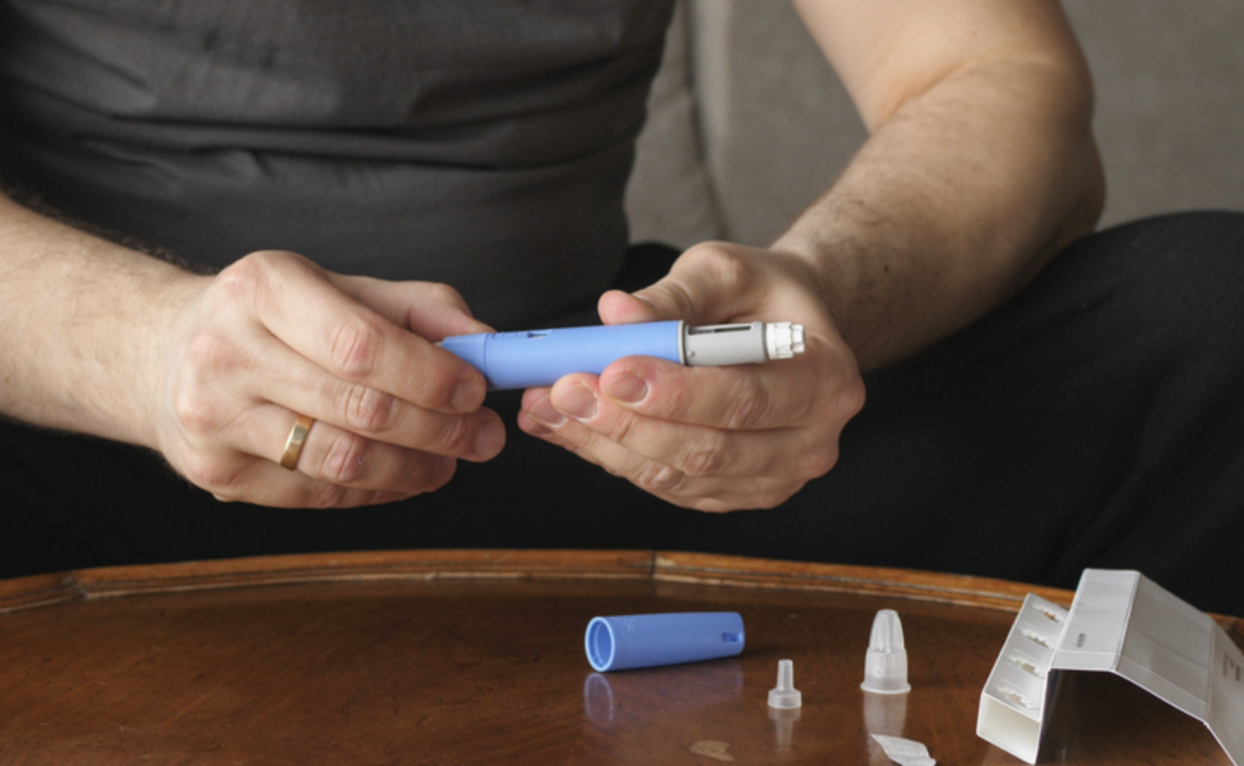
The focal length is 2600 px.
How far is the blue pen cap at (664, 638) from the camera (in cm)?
93.1
